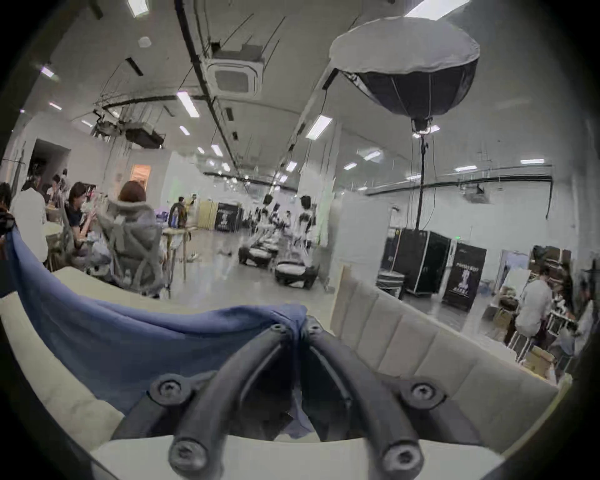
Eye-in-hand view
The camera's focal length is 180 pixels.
Comparing pixel (329, 263) with pixel (238, 186), the object at greater depth is pixel (238, 186).
From the camera's viewpoint, the farther of pixel (290, 186) and pixel (312, 298) is pixel (290, 186).
Of pixel (447, 242) and pixel (281, 126), the more remote from the camera is pixel (281, 126).
Measured from the camera, pixel (172, 195) is 5.6 metres away.
The estimated distance from pixel (447, 242) to pixel (238, 186) is 7.7 metres.
The segment joining pixel (329, 263) and pixel (312, 298) has a length of 0.8 metres.
